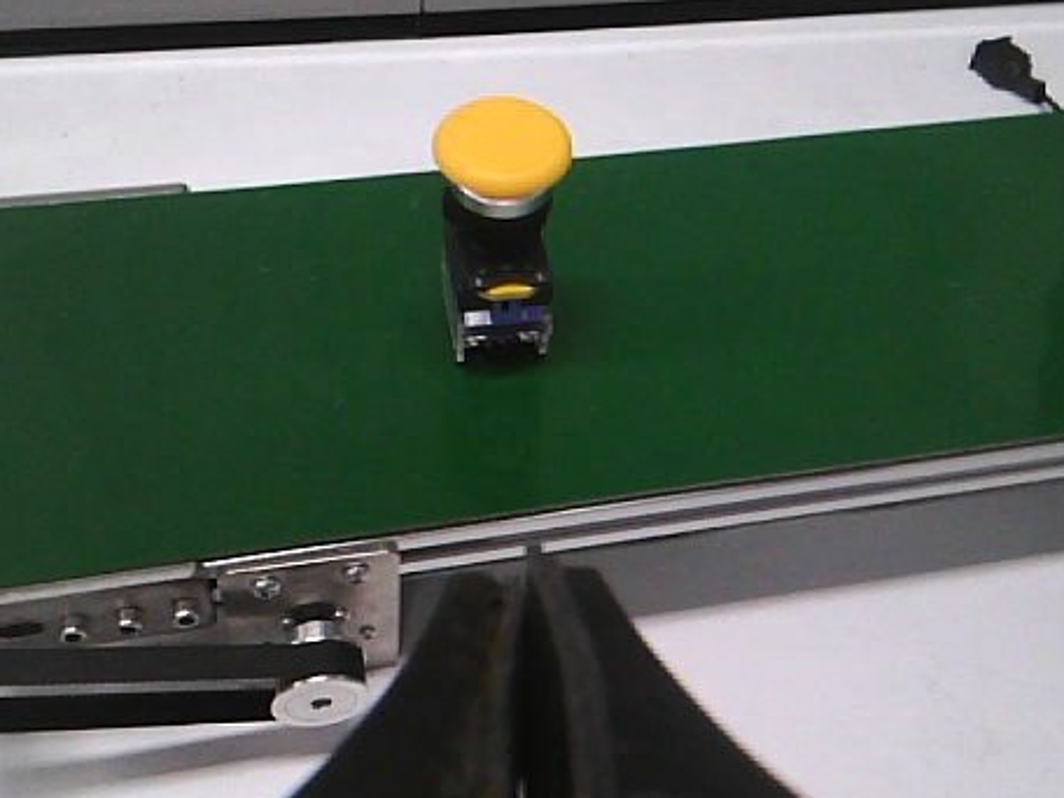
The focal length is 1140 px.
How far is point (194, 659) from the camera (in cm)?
30.6
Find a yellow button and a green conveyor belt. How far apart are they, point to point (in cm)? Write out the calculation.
Yellow button: pixel (502, 145), depth ≈ 30.5 cm
Green conveyor belt: pixel (180, 376), depth ≈ 34.7 cm
Difference across the image ≈ 11.6 cm
Depth difference = 34.7 - 30.5 = 4.2 cm
Straight-line distance = sqrt(difference across the image^2 + depth difference^2) = sqrt(11.6^2 + 4.2^2) = 12.3 cm
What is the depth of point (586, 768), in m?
0.081
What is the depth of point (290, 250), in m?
0.384
